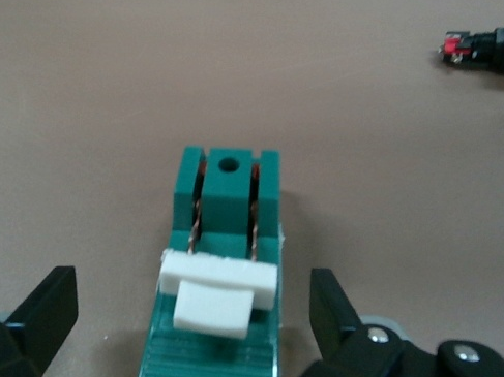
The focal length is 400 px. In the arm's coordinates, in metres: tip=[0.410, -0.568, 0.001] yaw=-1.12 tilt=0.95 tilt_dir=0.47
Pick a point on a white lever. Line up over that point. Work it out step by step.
White lever: at (217, 284)
Spot straight below the gripper: (193, 291)
Offset right in the picture ≈ 0.011 m
Offset up in the picture ≈ -0.018 m
Picture right, in the arm's axes = (cos(yaw), sin(yaw)) = (cos(-1.12), sin(-1.12)) = (0.436, -0.900)
Picture up, in the arm's axes = (-sin(yaw), cos(yaw)) = (0.900, 0.436)
Move = offset right × picture right + offset up × picture up = 0.011 × (0.436, -0.900) + (-0.018) × (0.900, 0.436) = (-0.011, -0.018) m
Target = tip + move = (0.410, -0.568) + (-0.011, -0.018) = (0.399, -0.586) m
Distance to move = √((-0.011)² + (-0.018)²) = 0.021 m
Lined up to begin with (within 0.02 m)? 0.021 ≥ 0.02, so no
